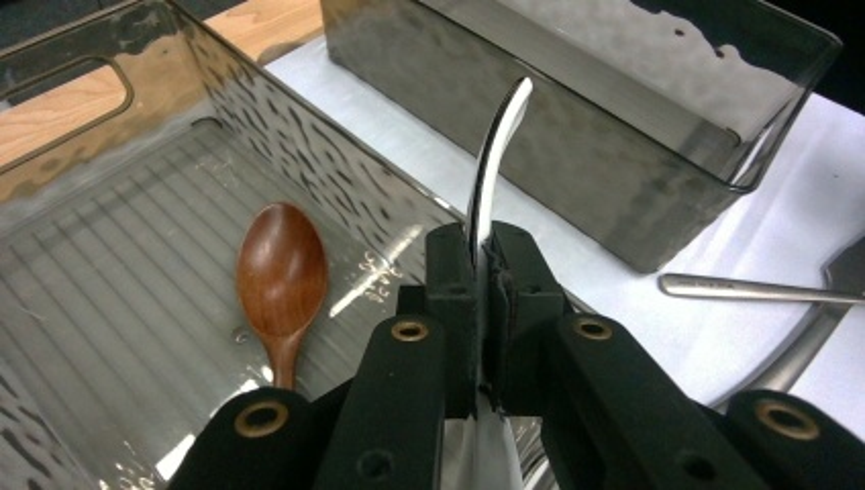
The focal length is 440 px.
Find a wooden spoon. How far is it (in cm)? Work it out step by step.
Pixel: (280, 258)
Edges: (239, 296), (325, 296)
Size in the image = 325 − 239 = 86 px
Physical size ≈ 3.7 cm
Distance = focal length × physical size / size in the image = 440 × 3.7 / 86 = 18.9 cm
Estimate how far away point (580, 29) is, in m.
0.33
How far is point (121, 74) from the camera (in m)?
0.22
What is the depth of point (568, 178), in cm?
23.0
